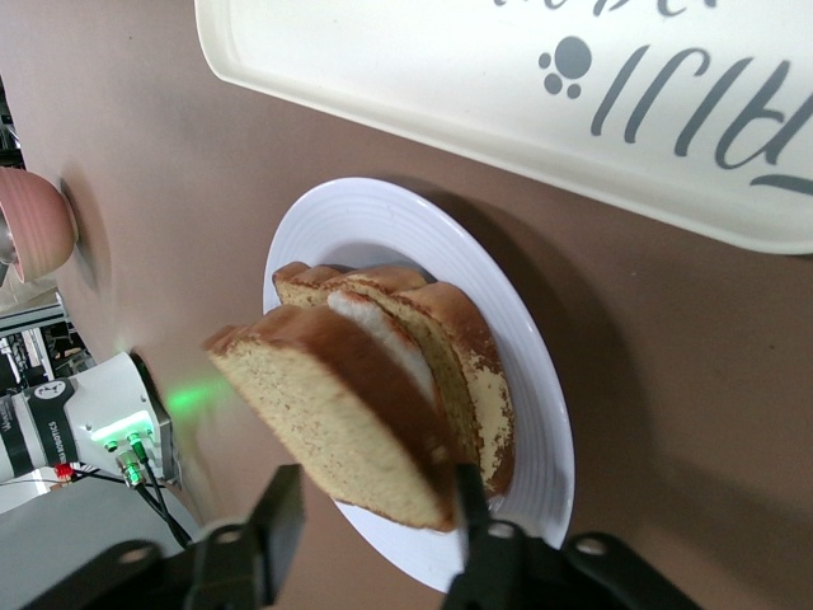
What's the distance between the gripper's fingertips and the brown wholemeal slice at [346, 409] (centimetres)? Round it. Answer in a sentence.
The brown wholemeal slice at [346, 409] lies roughly 3 cm from the fingertips.

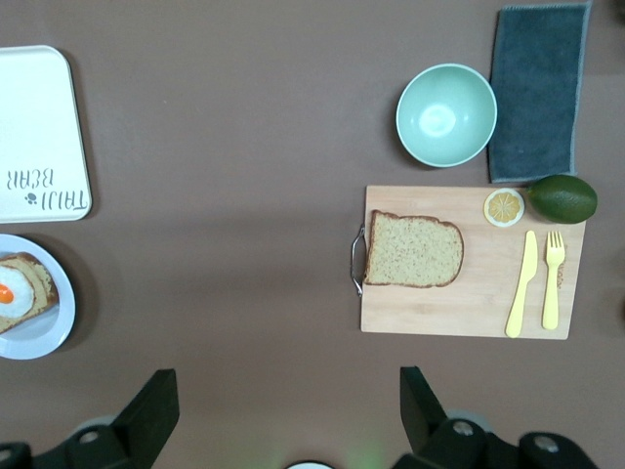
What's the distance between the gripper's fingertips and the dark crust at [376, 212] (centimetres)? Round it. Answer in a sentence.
The dark crust at [376, 212] lies roughly 43 cm from the fingertips.

